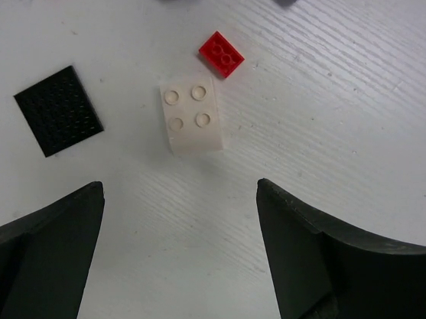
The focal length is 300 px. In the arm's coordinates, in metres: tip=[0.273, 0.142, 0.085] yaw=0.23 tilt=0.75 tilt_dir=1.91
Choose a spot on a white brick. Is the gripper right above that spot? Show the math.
White brick: at (190, 115)
Going straight down, the gripper lands at: (192, 165)
Offset right in the picture ≈ 0.002 m
Offset up in the picture ≈ 0.034 m
Picture right, in the arm's axes = (cos(yaw), sin(yaw)) = (cos(0.23), sin(0.23)) = (0.974, 0.228)
Picture up, in the arm's axes = (-sin(yaw), cos(yaw)) = (-0.228, 0.974)
Move = offset right × picture right + offset up × picture up = 0.002 × (0.974, 0.228) + 0.034 × (-0.228, 0.974) = (-0.006, 0.034) m
Goal = tip + move = (0.273, 0.142) + (-0.006, 0.034) = (0.267, 0.176) m
Length of the move = √((-0.006)² + 0.034²) = 0.035 m
Lined up (within 0.02 m)? 0.035 ≥ 0.02, so no
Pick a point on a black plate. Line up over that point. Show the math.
Black plate: at (59, 111)
Going straight down, the gripper lands at: (192, 165)
Offset right in the picture ≈ -0.089 m
Offset up in the picture ≈ 0.038 m
Picture right, in the arm's axes = (cos(yaw), sin(yaw)) = (cos(0.23), sin(0.23)) = (0.974, 0.228)
Picture up, in the arm's axes = (-sin(yaw), cos(yaw)) = (-0.228, 0.974)
Move = offset right × picture right + offset up × picture up = -0.089 × (0.974, 0.228) + 0.038 × (-0.228, 0.974) = (-0.095, 0.017) m
Goal = tip + move = (0.273, 0.142) + (-0.095, 0.017) = (0.178, 0.159) m
Length of the move = √((-0.095)² + 0.017²) = 0.097 m
Lined up to begin with (within 0.02 m)? 0.097 ≥ 0.02, so no
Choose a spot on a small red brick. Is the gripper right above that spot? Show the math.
Small red brick: at (221, 54)
Going straight down, the gripper lands at: (192, 165)
Offset right in the picture ≈ 0.020 m
Offset up in the picture ≈ 0.070 m
Picture right, in the arm's axes = (cos(yaw), sin(yaw)) = (cos(0.23), sin(0.23)) = (0.974, 0.228)
Picture up, in the arm's axes = (-sin(yaw), cos(yaw)) = (-0.228, 0.974)
Move = offset right × picture right + offset up × picture up = 0.020 × (0.974, 0.228) + 0.070 × (-0.228, 0.974) = (0.004, 0.073) m
Goal = tip + move = (0.273, 0.142) + (0.004, 0.073) = (0.277, 0.215) m
Length of the move = √(0.004² + 0.073²) = 0.073 m
Lined up (within 0.02 m)? 0.073 ≥ 0.02, so no
